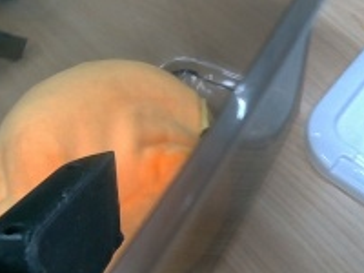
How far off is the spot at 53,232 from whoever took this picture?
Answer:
7.0 centimeters.
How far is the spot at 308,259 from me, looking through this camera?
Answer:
22.8 centimeters.
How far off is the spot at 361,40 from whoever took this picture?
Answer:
30.8 centimeters.
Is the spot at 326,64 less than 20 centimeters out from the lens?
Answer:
No.
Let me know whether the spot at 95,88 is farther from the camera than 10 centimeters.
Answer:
Yes.
